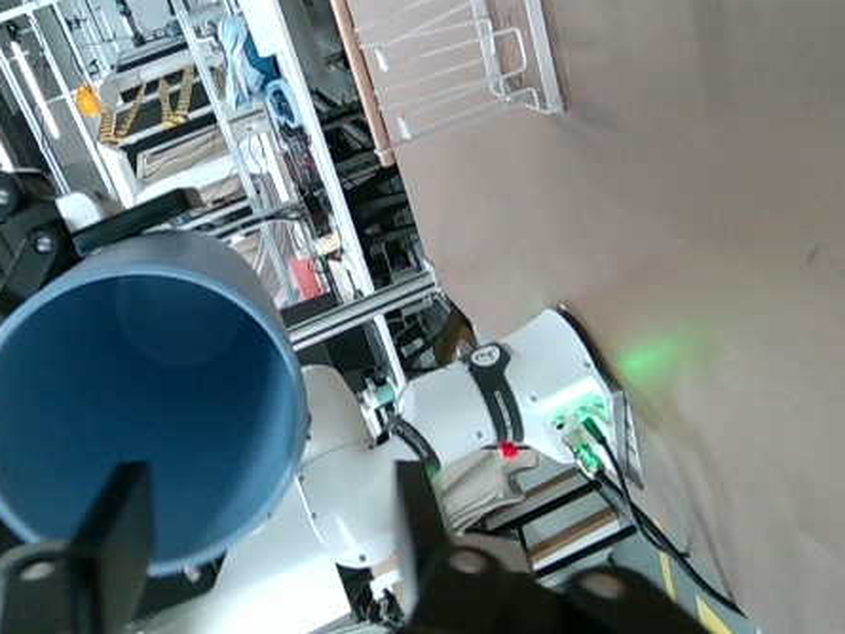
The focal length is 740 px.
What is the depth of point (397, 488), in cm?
14.9
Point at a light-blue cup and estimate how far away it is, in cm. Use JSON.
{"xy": [150, 355], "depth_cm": 24.7}
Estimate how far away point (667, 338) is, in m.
0.716
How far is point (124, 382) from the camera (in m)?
0.232
